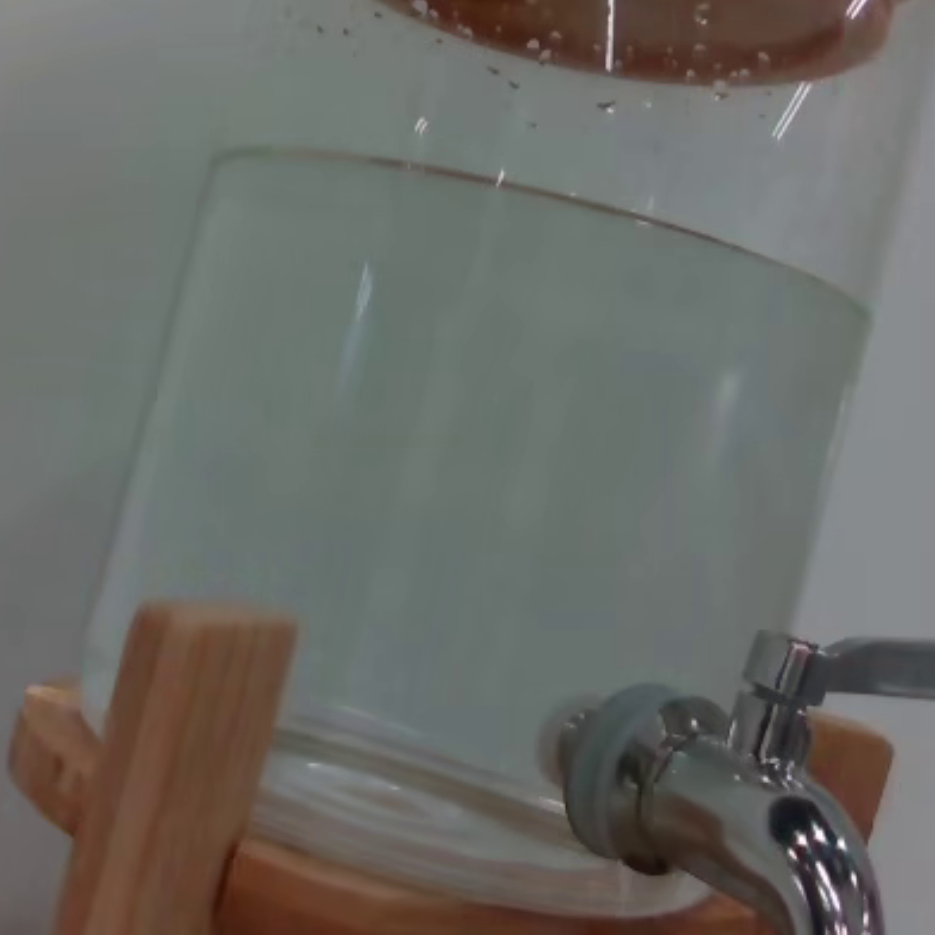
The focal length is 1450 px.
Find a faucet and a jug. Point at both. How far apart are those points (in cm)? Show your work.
Faucet: at (678, 781), depth ~ 25.1 cm
Jug: at (525, 313), depth ~ 26.5 cm
Offset across the image ~ 8.4 cm
Depth offset = 26.5 - 25.1 = 1.4 cm
Distance = sqrt(offset across the image**2 + depth offset**2) = sqrt(8.4**2 + 1.4**2) = 8.5 cm
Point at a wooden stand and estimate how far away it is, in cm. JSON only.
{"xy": [153, 802], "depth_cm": 23.5}
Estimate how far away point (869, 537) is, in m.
0.601
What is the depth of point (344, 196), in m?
0.275
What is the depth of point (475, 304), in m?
0.266
